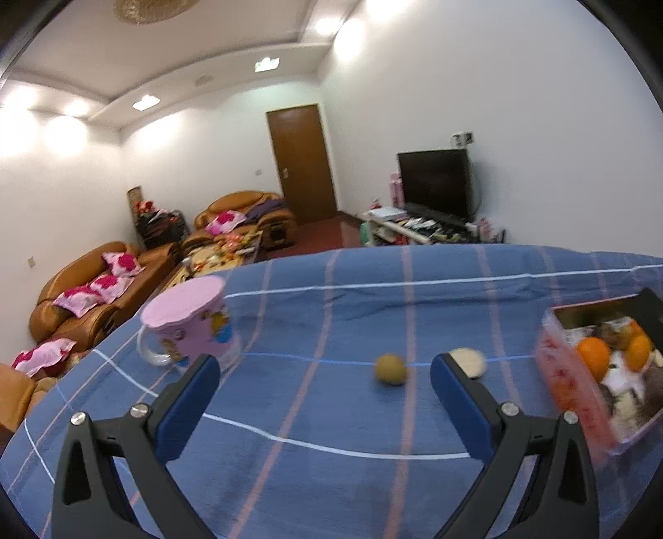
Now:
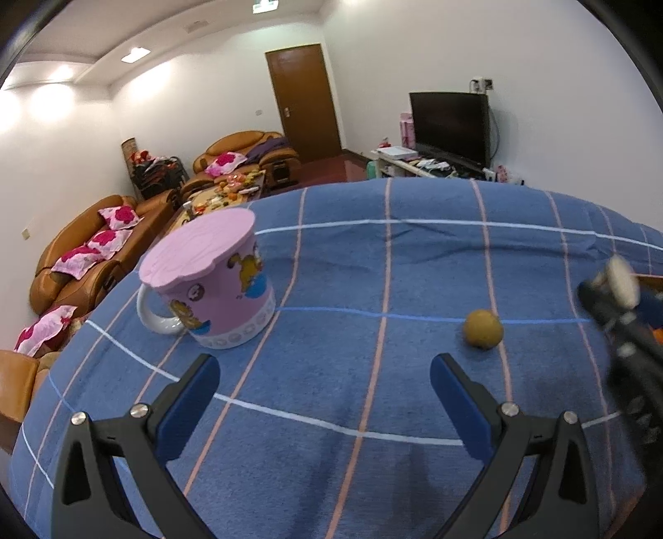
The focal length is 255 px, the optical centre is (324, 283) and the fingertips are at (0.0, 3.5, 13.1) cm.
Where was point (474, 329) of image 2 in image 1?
[381, 370]
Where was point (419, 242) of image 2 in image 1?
[352, 303]
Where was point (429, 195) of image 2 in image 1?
[366, 263]
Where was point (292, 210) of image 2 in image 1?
[258, 278]
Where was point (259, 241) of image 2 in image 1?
[228, 302]
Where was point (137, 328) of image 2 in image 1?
[135, 361]
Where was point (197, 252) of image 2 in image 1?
[180, 307]
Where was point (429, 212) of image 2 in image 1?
[364, 277]
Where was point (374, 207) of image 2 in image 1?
[320, 276]
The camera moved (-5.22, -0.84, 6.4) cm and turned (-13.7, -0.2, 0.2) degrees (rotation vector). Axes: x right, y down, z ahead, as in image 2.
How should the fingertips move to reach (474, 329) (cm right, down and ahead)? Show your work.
Same point in image 1: (381, 370)
Lens distortion: too large to triangulate
Estimated depth ≈ 14.5 cm
Right of the camera ≈ 10.0 cm
Down from the camera ≈ 3.0 cm
Offset = (right, down, depth) − fingertips = (10.0, 3.0, 14.5) − (0.0, 3.5, 13.1) = (10.0, -0.5, 1.4) cm
If I closed now, would that point be between the fingertips? no
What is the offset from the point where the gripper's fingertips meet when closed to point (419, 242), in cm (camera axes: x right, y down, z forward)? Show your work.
Same point in image 1: (352, 303)
Lens distortion: too large to triangulate
Estimated depth ≈ 21.2 cm
Right of the camera ≈ 8.4 cm
Down from the camera ≈ -3.6 cm
Offset = (right, down, depth) − fingertips = (8.4, -3.6, 21.2) − (0.0, 3.5, 13.1) = (8.4, -7.1, 8.1) cm
If I closed now, would that point be between the fingertips? no
